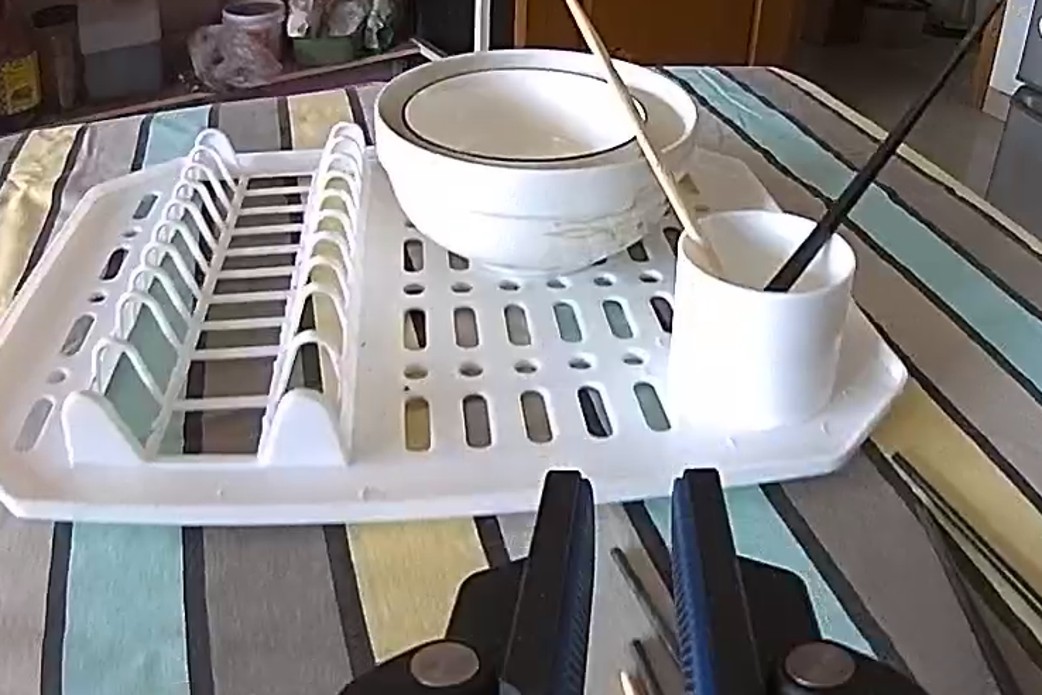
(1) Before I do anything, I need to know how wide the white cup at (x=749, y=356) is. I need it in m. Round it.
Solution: 0.06 m.
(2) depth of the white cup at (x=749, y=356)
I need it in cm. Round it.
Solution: 31 cm.
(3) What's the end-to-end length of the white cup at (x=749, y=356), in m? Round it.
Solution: 0.09 m.
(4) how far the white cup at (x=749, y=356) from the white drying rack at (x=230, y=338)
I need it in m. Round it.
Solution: 0.22 m.
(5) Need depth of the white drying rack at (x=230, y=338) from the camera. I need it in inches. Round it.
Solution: 14 in.
